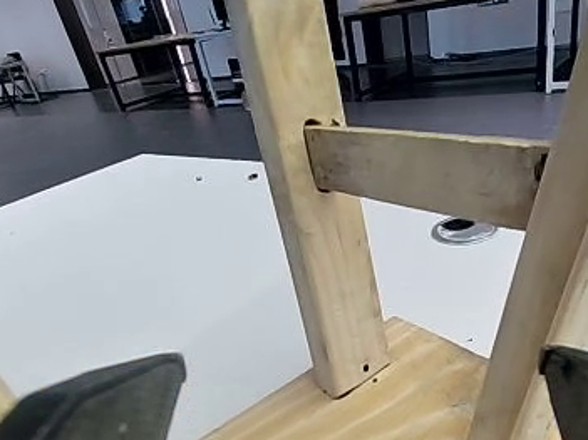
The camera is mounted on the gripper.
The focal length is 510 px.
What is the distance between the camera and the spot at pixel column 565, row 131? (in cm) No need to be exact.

about 11 cm

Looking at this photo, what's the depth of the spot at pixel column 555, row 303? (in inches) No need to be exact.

about 5 in

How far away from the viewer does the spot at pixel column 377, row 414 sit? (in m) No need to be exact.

about 0.22 m

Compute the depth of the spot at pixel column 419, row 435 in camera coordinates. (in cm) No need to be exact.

about 20 cm

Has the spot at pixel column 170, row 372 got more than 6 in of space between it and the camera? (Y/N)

N

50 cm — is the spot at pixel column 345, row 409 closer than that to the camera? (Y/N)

Y

